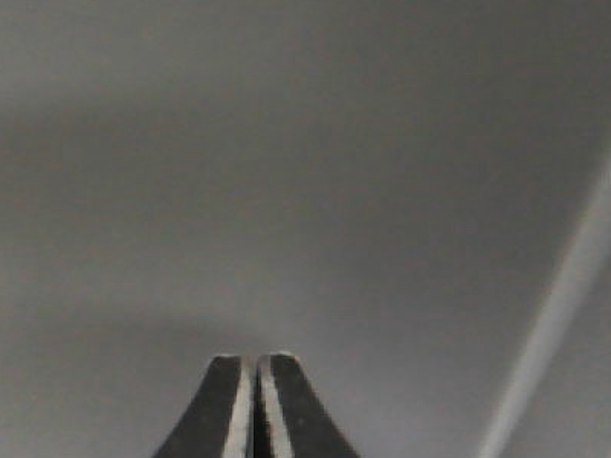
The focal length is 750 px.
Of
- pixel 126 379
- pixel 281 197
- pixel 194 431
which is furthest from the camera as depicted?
pixel 126 379

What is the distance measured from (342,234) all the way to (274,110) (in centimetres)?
2.3

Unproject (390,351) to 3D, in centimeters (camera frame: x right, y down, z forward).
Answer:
(1.4, 2.1, 12.9)

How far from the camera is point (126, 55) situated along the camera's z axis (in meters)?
0.100

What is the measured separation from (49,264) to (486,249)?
0.069m

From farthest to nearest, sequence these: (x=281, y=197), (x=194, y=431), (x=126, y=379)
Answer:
(x=126, y=379), (x=281, y=197), (x=194, y=431)

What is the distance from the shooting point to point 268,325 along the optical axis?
0.415 ft

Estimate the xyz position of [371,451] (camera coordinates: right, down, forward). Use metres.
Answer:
(0.012, 0.041, 0.141)

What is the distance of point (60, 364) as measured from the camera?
0.133 metres

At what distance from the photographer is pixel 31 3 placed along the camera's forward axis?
95mm

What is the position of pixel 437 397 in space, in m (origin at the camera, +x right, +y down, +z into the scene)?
(0.023, 0.029, 0.133)

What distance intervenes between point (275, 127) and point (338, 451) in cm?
4.4

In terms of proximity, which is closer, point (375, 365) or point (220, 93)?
point (220, 93)

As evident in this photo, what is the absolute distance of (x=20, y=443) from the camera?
0.471 feet

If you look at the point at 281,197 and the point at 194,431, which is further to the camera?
the point at 281,197

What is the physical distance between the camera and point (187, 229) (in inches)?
4.56

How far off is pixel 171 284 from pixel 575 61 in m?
0.068

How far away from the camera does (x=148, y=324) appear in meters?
0.128

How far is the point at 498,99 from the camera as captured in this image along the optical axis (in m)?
0.101

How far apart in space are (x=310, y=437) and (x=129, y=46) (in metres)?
0.055

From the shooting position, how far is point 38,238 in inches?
4.60

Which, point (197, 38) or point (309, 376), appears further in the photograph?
point (309, 376)
